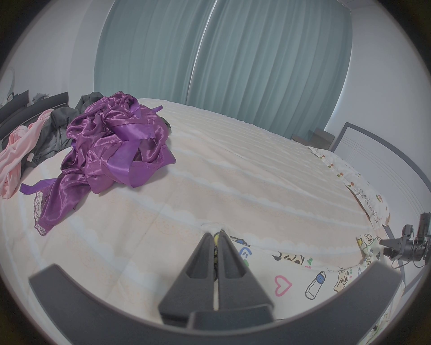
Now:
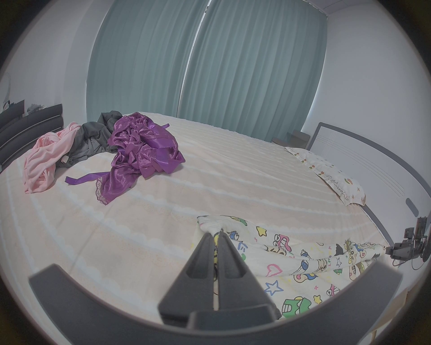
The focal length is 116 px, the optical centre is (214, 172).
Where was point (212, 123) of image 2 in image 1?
[225, 114]
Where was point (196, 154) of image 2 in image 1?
[197, 150]
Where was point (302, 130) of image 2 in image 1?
[326, 129]
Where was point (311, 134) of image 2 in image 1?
[336, 135]
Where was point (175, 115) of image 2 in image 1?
[184, 103]
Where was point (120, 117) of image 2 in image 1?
[99, 99]
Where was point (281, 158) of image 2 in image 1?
[307, 161]
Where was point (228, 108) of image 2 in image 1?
[245, 98]
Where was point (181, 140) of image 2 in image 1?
[180, 129]
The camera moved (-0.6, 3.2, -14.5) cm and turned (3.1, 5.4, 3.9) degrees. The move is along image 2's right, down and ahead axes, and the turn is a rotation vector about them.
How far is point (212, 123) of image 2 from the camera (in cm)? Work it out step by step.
In image 1: (225, 114)
Lens distortion: too large to triangulate
Depth ≈ 133.5 cm
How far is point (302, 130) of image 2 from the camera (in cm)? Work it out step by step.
In image 1: (326, 129)
Lens distortion: too large to triangulate
Depth ≈ 132.1 cm
